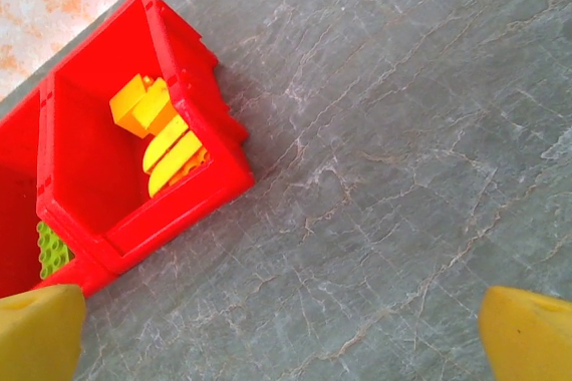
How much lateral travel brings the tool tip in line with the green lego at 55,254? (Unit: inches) left: 7.4
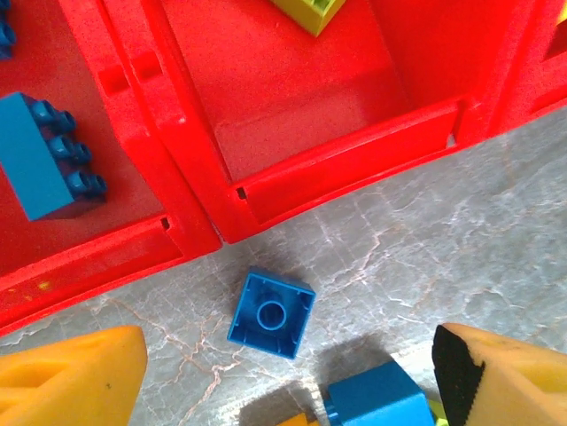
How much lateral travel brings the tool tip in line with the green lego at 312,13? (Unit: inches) right: 0.5
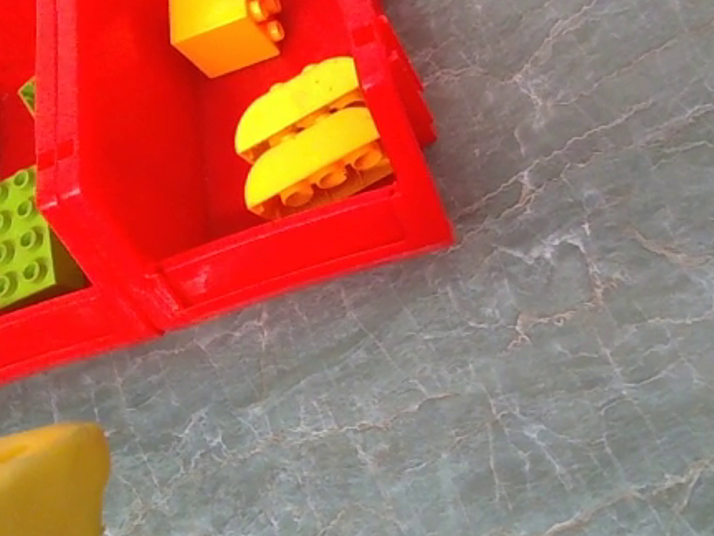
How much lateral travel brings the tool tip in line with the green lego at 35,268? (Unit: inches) left: 6.9
